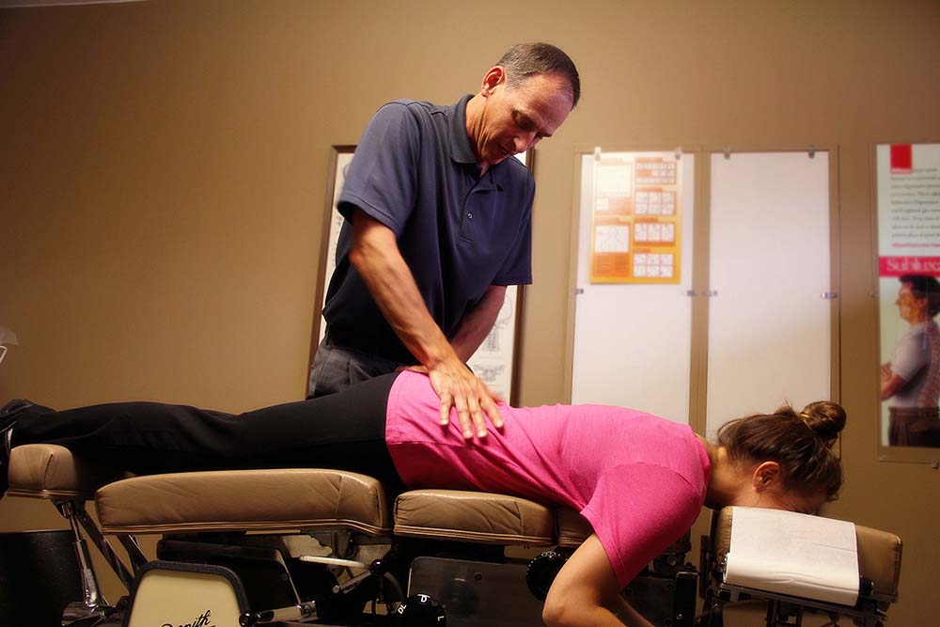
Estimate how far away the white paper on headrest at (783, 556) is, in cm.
117.5
